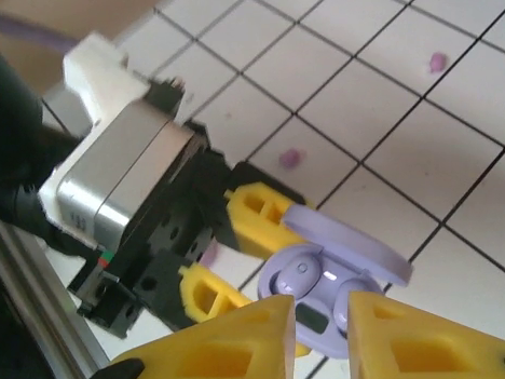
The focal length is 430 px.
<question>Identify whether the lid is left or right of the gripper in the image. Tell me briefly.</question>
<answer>Right, as far as I can tell.</answer>
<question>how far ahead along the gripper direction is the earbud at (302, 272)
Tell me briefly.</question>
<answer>Something like 76 mm.</answer>
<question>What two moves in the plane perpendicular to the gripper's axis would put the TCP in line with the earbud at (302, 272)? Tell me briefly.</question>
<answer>Shift 7 mm to the left and 55 mm down.</answer>
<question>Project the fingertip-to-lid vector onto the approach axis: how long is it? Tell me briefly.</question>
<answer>I'd say 65 mm.</answer>
